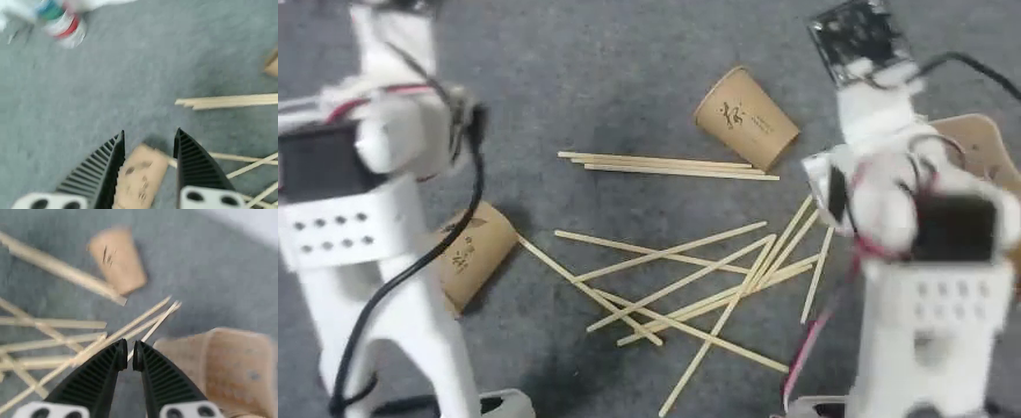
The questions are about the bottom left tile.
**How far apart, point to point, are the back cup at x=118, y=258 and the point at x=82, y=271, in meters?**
Roughly 0.081 m.

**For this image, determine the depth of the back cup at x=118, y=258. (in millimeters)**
286 mm or so.

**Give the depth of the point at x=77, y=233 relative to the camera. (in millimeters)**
It's about 354 mm away.

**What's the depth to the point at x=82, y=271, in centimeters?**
33.2 cm or so.

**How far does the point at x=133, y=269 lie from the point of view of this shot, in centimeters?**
29.3 cm, roughly.

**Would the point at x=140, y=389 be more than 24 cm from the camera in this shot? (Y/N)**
Y

